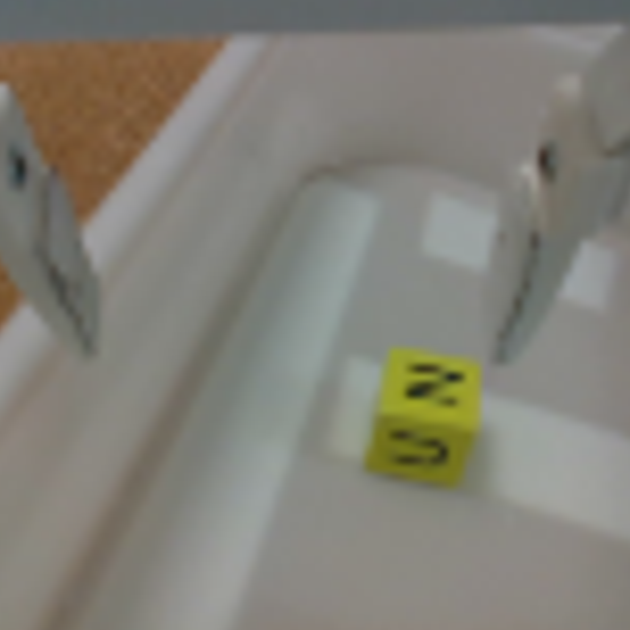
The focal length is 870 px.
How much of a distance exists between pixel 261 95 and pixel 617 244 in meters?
0.212

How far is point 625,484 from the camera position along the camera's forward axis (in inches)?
13.55

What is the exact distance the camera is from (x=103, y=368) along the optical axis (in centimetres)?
25.7

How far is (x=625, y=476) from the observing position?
0.347 metres

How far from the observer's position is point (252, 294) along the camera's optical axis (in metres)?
0.378

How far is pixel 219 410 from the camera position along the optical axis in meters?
0.333

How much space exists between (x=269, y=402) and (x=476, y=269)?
5.33 inches

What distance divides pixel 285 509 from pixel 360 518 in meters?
0.027

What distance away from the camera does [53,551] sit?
0.841 ft

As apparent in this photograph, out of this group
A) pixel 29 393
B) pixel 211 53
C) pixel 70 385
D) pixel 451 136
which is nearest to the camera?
pixel 29 393

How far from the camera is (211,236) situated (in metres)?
0.331

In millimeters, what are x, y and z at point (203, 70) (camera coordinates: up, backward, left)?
(138, -492, 63)

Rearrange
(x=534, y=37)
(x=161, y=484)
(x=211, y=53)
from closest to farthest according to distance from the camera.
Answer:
(x=161, y=484) → (x=534, y=37) → (x=211, y=53)

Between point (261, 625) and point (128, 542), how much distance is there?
0.168 ft

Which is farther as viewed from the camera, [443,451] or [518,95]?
[518,95]

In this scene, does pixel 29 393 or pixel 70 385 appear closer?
pixel 29 393

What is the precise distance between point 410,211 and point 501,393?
11.7cm

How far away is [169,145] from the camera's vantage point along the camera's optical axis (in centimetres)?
28.4

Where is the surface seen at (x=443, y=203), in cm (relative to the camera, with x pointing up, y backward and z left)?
(5.8, -44.9, -6.6)

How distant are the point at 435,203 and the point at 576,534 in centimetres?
18.9

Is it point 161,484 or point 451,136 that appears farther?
point 451,136

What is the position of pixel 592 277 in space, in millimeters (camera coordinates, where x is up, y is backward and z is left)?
(18, -430, -137)

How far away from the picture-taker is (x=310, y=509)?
12.24 inches
